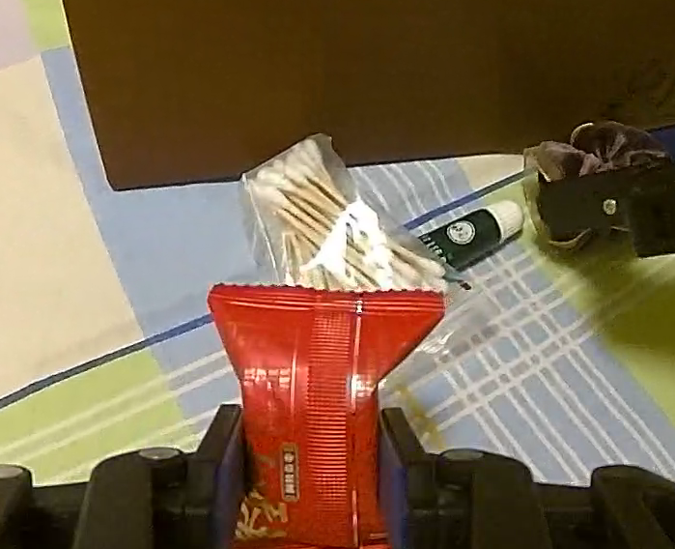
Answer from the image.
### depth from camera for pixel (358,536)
0.135 m

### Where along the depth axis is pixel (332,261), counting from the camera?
0.242 m

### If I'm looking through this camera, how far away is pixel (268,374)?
0.142 m

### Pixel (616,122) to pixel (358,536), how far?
0.233 m

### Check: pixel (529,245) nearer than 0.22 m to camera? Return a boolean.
false

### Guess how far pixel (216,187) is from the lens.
0.284 m

